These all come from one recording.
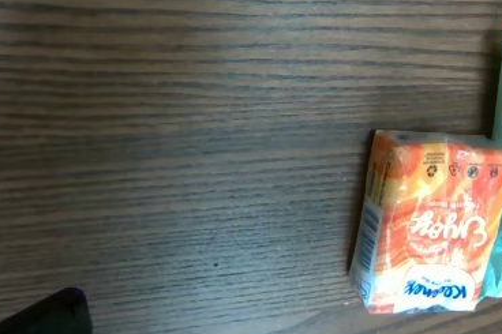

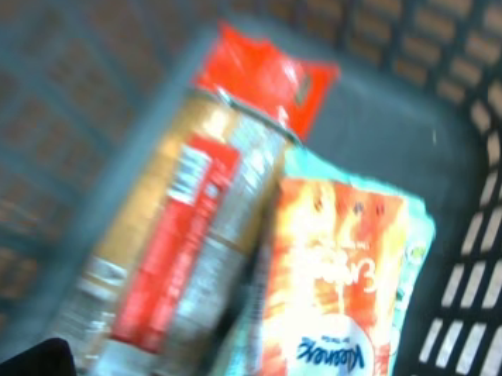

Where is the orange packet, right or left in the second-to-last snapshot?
right
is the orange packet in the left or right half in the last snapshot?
right
